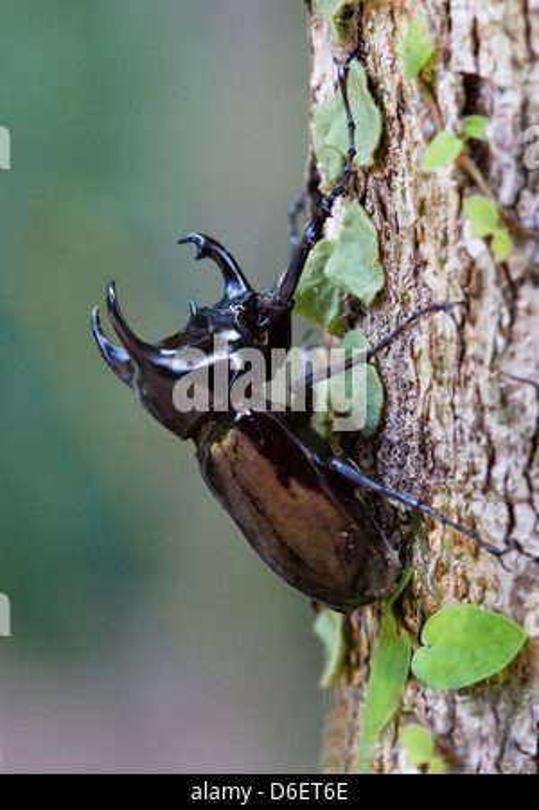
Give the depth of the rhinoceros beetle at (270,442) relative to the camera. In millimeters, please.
152 millimetres
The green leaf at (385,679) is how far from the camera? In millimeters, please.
145 millimetres
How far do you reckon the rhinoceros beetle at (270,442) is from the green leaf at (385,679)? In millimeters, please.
33 millimetres
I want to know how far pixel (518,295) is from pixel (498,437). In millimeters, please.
16 millimetres
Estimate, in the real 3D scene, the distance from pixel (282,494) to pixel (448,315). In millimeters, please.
33 millimetres
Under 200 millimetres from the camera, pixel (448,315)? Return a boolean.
True
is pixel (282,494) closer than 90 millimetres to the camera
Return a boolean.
False
